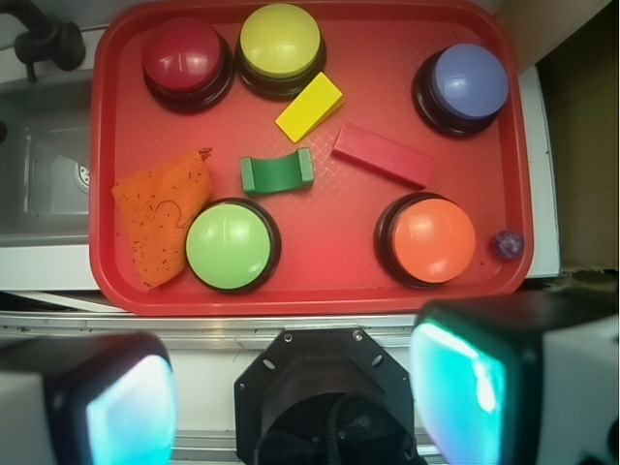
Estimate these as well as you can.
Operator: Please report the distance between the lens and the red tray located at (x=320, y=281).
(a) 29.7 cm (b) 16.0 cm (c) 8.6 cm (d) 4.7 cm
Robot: a
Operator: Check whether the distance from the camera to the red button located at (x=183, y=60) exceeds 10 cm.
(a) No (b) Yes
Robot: b
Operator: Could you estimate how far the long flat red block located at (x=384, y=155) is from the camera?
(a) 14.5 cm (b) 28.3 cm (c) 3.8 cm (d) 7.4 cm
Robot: b
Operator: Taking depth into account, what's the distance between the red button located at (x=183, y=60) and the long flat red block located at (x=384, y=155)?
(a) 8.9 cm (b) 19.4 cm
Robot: b
